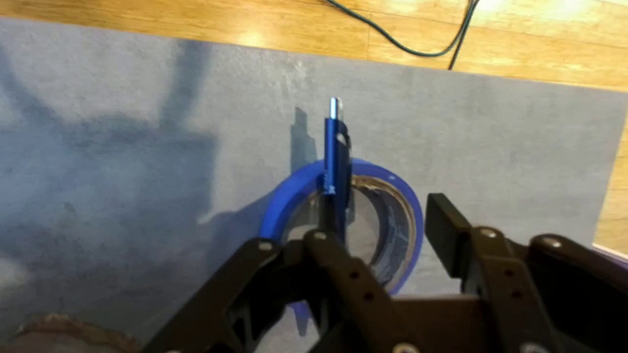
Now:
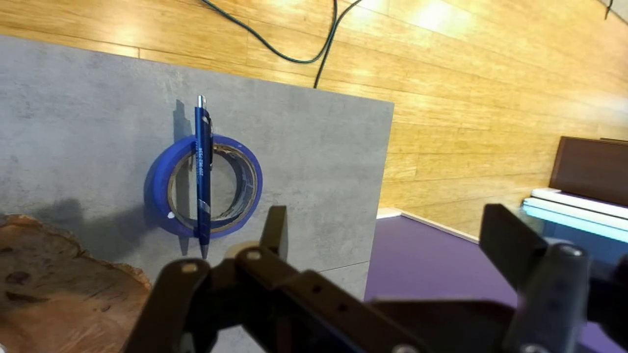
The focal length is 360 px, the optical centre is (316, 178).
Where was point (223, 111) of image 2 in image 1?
[366, 121]
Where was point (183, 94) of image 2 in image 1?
[306, 98]
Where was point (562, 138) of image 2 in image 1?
out of view
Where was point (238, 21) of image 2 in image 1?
[359, 16]
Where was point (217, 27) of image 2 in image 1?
[336, 24]
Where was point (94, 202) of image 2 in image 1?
[179, 264]
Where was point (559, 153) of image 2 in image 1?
out of view
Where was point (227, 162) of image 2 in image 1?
[368, 199]
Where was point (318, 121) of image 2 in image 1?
[508, 130]
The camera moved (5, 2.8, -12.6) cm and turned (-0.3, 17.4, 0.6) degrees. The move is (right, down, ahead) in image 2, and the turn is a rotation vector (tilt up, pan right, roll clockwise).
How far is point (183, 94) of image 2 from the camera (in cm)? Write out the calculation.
Same point in image 1: (306, 98)
Lens distortion: small
With the camera's turn undone = (306, 98) rotated by (0.3, -17.4, -0.6) degrees = (191, 92)
Shift in x = 191 − 183 = 8 px, too small to triangulate
Estimated depth ≈ 31.2 cm
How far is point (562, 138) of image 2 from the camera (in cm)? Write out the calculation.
Same point in image 1: out of view, so can't triangulate
Estimated depth ≈ 279.1 cm
